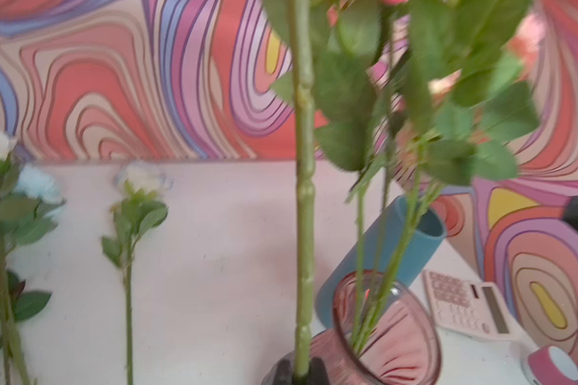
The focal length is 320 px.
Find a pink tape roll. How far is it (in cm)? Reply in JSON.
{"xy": [554, 369], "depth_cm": 53.8}
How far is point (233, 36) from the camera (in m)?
0.570
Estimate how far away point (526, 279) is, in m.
0.706
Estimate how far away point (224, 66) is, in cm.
59.7
